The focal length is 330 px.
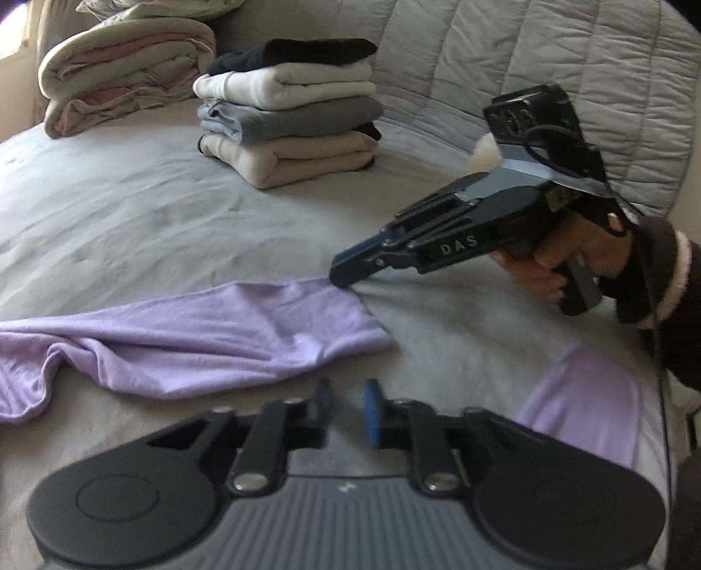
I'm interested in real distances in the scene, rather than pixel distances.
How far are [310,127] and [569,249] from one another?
0.29m

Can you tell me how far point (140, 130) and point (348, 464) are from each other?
67.2cm

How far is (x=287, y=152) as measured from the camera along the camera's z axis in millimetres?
331

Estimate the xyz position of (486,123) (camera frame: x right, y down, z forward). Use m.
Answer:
(0.276, -0.365, 0.528)

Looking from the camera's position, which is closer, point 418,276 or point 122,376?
point 122,376

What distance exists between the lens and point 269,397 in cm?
16.2

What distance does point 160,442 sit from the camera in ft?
0.23

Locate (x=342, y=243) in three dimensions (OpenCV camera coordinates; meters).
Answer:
(-0.003, -0.058, 0.284)

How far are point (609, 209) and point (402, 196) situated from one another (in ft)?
0.81

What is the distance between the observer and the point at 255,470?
65 millimetres

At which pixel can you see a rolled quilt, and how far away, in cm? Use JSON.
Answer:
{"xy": [123, 70], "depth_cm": 51.4}

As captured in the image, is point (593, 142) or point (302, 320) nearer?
point (302, 320)

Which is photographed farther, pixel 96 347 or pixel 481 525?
pixel 96 347

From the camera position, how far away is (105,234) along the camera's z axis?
242mm

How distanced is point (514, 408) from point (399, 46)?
71.9 cm

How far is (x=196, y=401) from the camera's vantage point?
15.4 centimetres

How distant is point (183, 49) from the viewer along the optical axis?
0.59 metres

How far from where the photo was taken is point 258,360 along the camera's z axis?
0.17 metres

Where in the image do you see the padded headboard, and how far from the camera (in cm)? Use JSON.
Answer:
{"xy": [548, 66], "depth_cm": 39.8}
